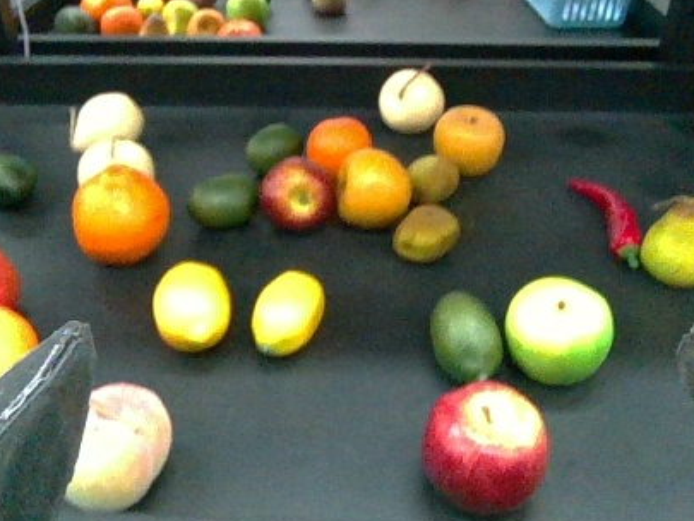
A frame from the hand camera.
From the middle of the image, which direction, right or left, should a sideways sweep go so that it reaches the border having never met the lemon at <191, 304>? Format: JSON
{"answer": "right"}
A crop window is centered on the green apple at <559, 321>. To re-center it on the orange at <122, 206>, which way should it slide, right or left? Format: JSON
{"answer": "left"}
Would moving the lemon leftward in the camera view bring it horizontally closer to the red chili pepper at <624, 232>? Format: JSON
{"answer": "no"}
